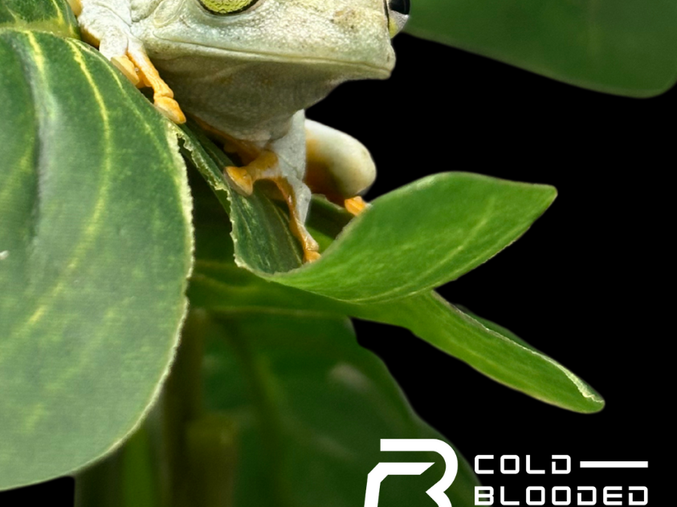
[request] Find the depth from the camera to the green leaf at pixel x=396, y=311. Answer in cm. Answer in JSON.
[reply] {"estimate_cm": 13.9}
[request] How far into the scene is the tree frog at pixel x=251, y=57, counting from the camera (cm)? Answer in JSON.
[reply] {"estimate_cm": 12.9}
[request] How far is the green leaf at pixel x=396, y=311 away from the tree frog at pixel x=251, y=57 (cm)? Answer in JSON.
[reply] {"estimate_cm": 2.5}
